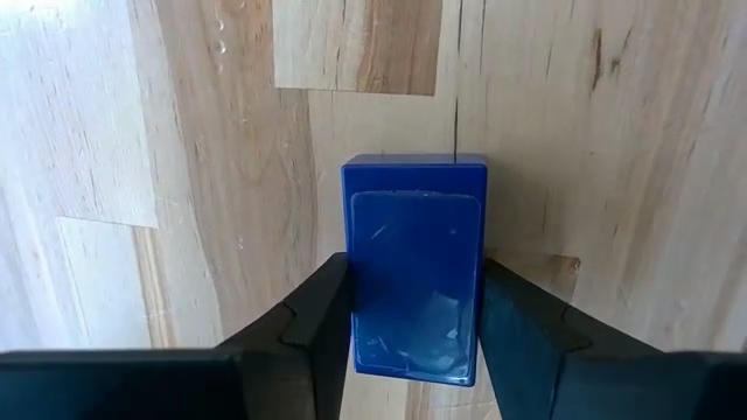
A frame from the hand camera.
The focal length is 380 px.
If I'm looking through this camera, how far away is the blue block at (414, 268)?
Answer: approximately 8.3 centimetres
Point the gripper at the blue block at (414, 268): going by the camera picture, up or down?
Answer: up
